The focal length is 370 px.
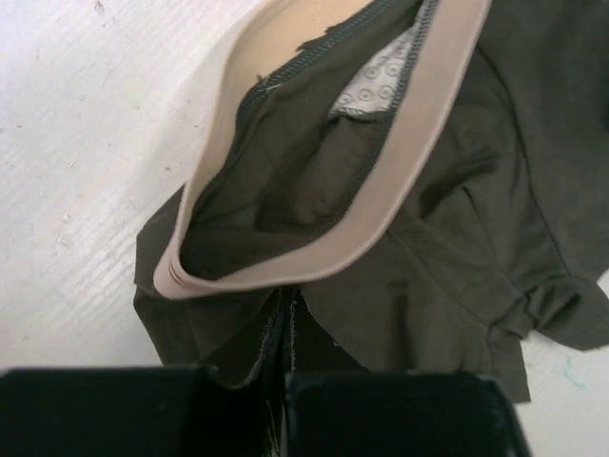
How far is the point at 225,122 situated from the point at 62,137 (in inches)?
2.78

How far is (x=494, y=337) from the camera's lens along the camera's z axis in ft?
0.64

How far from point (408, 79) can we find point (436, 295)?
10.6 centimetres

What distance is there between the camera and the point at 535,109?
19.6 cm

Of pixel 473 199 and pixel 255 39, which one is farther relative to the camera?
pixel 473 199

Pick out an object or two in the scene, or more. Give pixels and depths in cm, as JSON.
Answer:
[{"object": "looped beige waistband", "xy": [400, 181], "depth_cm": 16.1}]

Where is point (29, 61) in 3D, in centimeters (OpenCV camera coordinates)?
(-11.6, -7.0, 15.2)

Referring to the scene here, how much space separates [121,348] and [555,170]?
0.24m

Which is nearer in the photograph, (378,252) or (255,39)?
(255,39)

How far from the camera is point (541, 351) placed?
0.714 feet

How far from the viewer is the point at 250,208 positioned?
16.9 centimetres

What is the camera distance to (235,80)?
0.517 feet

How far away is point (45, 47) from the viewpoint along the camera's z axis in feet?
0.50

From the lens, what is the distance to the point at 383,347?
18.9 centimetres

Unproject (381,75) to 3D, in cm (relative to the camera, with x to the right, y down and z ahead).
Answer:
(3.4, -7.4, 17.6)

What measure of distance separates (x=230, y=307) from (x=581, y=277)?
0.601 feet

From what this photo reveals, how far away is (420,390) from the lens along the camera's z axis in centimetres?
3.3

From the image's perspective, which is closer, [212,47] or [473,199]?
[212,47]
